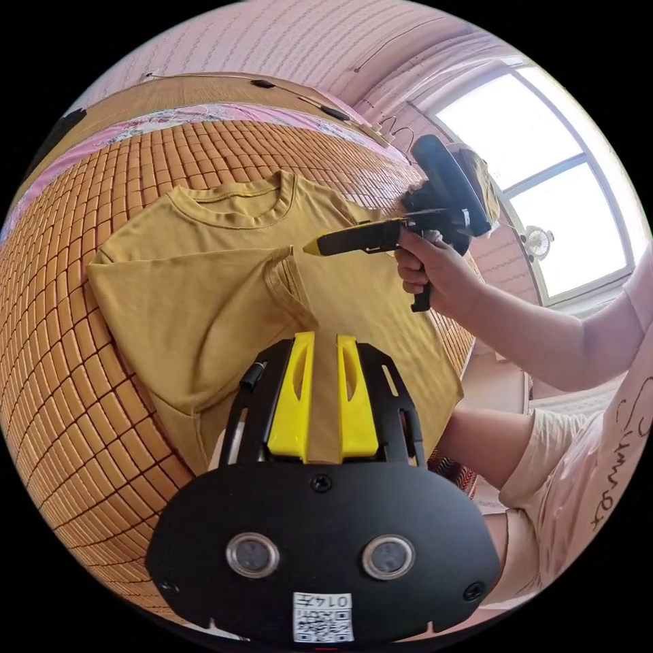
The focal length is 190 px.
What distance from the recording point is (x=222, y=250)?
0.194 metres

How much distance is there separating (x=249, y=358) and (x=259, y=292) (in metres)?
0.076

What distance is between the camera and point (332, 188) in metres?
0.339

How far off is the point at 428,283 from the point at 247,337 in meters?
0.209

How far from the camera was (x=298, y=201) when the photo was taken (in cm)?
27.3

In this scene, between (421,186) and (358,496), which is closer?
(358,496)

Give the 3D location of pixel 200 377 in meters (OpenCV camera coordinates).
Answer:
(-0.121, 0.042, 0.153)

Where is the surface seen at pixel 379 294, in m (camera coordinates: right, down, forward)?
(0.085, -0.065, 0.317)

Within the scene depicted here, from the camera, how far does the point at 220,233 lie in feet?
0.641

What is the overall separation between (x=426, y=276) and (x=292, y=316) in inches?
6.22

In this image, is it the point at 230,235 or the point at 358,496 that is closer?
the point at 358,496

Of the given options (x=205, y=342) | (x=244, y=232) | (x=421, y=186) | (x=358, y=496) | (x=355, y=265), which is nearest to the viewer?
(x=358, y=496)

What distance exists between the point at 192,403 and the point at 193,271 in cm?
13.6

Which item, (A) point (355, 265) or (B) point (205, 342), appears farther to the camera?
(A) point (355, 265)

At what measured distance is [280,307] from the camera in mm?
218

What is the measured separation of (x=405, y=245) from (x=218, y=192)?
25.7 cm

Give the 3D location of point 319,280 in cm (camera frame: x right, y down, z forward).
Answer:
(-1.4, -7.2, 25.9)

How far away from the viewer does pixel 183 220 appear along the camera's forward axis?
170 mm

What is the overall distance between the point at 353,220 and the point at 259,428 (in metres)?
0.376

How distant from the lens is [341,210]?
32.5cm

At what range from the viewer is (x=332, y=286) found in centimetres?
27.0

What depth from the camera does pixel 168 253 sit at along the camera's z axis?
15.8 cm

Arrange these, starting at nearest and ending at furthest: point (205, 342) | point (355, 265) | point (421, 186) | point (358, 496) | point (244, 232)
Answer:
point (358, 496)
point (205, 342)
point (244, 232)
point (355, 265)
point (421, 186)
